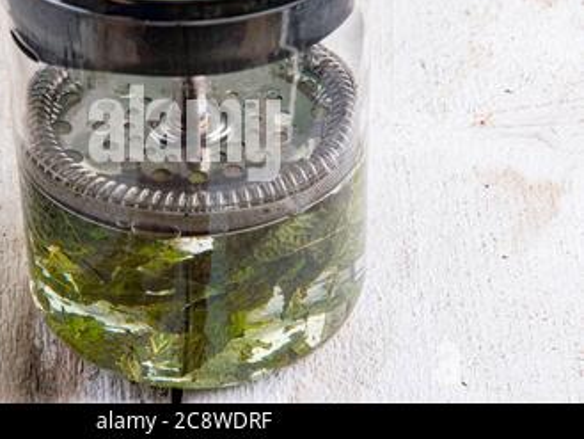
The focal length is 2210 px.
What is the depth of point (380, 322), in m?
0.693
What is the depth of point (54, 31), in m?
0.609
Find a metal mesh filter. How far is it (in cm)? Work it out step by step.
Pixel: (181, 182)
Endpoints: (25, 167), (355, 146)
Size in pixels = √((355 - 25)² + (167 - 146)²) = 331 px
Real size ≈ 9.6 cm
Depth = focal length · real size / size in pixels = 2210 · 9.6 / 331 = 64.1 cm
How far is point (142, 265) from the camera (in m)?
0.631
